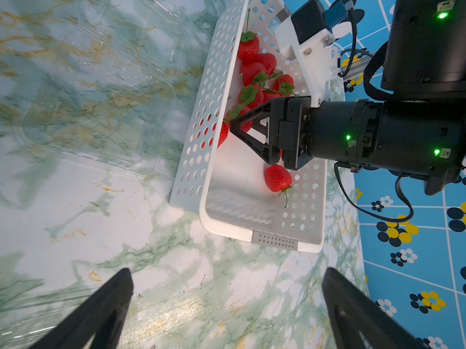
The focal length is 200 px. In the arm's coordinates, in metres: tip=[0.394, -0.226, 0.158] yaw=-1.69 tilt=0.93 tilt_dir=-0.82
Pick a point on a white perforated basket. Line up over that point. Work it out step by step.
White perforated basket: at (221, 189)
Where the gripper would land: (132, 241)
Offset right in the image ≈ 0.112 m
Offset up in the image ≈ 0.055 m
Image right, in the arm's axes = (cos(yaw), sin(yaw)) = (cos(-1.69), sin(-1.69)) = (-0.119, -0.993)
Image up, in the arm's axes = (-sin(yaw), cos(yaw)) = (0.993, -0.119)
Move = offset right × image right + offset up × image up = 0.112 × (-0.119, -0.993) + 0.055 × (0.993, -0.119) = (0.041, -0.118) m
New position = tip + move = (0.394, -0.226) + (0.041, -0.118) = (0.435, -0.344) m
Distance to move = √(0.041² + (-0.118)²) = 0.125 m
Lined up to begin with (within 0.02 m)? 0.125 ≥ 0.02, so no
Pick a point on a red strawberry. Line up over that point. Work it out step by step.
Red strawberry: at (254, 75)
Where the gripper would land: (132, 241)
Offset right in the image ≈ 0.145 m
Offset up in the image ≈ 0.215 m
Image right, in the arm's axes = (cos(yaw), sin(yaw)) = (cos(-1.69), sin(-1.69)) = (-0.119, -0.993)
Image up, in the arm's axes = (-sin(yaw), cos(yaw)) = (0.993, -0.119)
Move = offset right × image right + offset up × image up = 0.145 × (-0.119, -0.993) + 0.215 × (0.993, -0.119) = (0.196, -0.170) m
New position = tip + move = (0.394, -0.226) + (0.196, -0.170) = (0.590, -0.396) m
Distance to move = √(0.196² + (-0.170)²) = 0.259 m
Lined up to begin with (within 0.02 m)? 0.259 ≥ 0.02, so no
